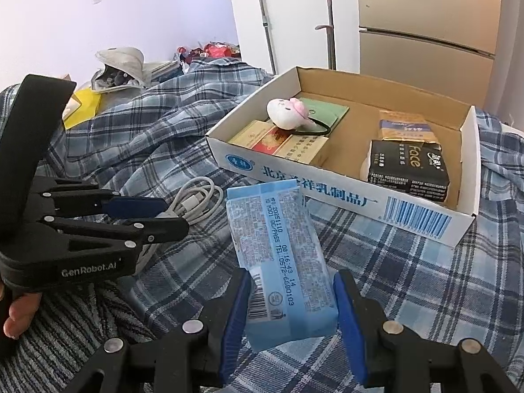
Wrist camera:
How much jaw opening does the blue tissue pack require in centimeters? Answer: About 3.4 centimeters
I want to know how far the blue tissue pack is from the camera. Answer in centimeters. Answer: About 11.6 centimeters
